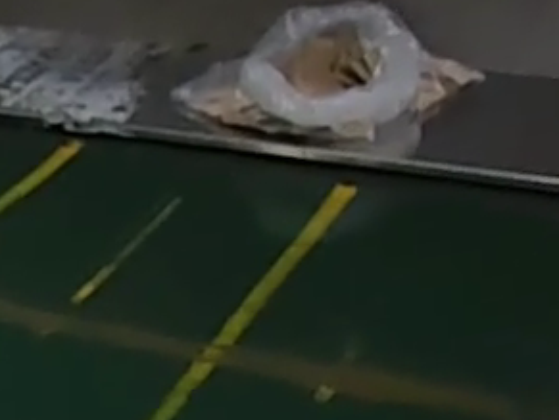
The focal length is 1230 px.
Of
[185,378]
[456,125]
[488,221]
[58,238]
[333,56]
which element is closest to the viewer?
[185,378]

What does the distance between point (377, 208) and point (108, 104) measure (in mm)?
411

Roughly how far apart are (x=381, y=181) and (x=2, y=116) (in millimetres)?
481

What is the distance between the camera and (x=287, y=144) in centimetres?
141.1

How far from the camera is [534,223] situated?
3.956 feet

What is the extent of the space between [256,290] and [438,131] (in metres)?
0.736

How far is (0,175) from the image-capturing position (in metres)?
1.408

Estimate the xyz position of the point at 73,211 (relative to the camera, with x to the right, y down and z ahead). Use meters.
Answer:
(-0.232, 0.002, 1.387)

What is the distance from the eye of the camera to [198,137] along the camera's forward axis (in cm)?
144.6

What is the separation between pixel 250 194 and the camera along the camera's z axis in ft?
4.635

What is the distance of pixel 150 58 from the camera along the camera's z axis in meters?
1.668

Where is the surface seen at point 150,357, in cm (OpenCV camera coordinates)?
(-11.4, 13.1, 108.7)

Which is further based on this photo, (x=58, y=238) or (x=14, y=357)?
(x=58, y=238)

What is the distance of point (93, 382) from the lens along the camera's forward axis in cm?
108.7

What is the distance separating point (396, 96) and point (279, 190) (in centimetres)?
17.0

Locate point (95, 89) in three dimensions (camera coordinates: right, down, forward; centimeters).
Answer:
(-23.3, -15.3, 155.6)

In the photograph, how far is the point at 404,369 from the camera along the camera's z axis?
1.053 meters

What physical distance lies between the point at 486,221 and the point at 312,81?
36.5cm

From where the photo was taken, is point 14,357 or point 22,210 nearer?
point 14,357

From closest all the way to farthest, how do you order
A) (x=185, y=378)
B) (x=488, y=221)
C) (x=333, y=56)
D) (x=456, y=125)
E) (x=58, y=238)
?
(x=185, y=378) < (x=488, y=221) < (x=58, y=238) < (x=333, y=56) < (x=456, y=125)

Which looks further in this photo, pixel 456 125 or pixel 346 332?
pixel 456 125

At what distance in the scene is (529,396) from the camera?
40.10 inches

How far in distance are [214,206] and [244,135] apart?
0.099 metres
